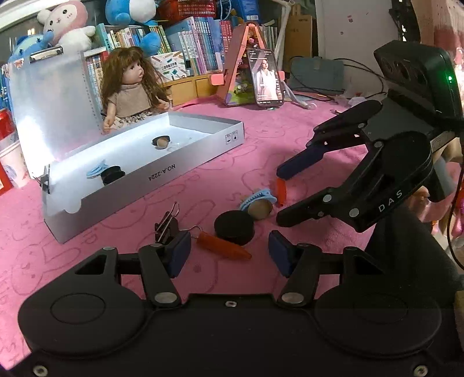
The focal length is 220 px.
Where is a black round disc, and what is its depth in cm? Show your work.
Pixel: (234, 227)
Endpoints: (216, 219), (254, 232)
Apparent span = sqrt((254 - 216)**2 + (232 - 219)**2) = 40 px
Actual span ~ 3.4 cm
Depth = focal length * actual span / apparent span = 220 * 3.4 / 40 = 18.7 cm
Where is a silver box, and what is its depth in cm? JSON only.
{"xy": [68, 195], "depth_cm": 24.8}
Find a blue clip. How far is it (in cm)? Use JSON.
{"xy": [264, 194], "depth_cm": 20.2}
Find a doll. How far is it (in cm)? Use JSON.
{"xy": [134, 94], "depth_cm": 47.7}
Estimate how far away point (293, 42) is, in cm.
75.5
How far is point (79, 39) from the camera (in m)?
0.397
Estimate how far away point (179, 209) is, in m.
0.214
